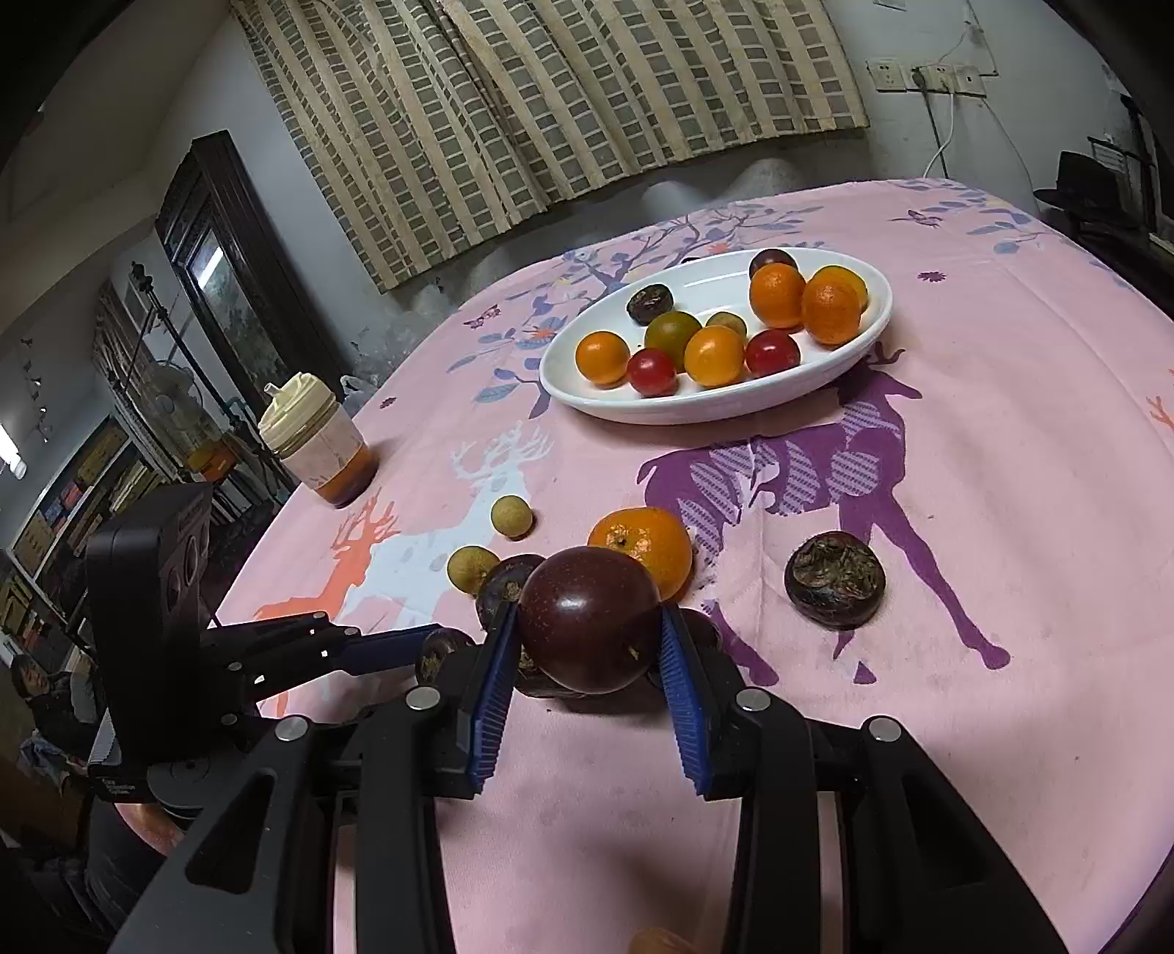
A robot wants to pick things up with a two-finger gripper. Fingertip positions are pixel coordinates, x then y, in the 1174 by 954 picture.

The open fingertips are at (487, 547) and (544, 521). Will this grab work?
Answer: No

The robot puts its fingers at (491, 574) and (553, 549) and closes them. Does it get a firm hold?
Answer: No

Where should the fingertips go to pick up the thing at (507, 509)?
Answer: [[487, 532], [542, 507]]

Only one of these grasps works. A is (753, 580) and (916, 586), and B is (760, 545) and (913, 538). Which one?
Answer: A

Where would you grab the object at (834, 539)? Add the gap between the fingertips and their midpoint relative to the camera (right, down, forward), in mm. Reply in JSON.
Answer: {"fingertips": [[755, 586], [912, 585]], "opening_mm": 60, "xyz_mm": [87, 31, 142]}

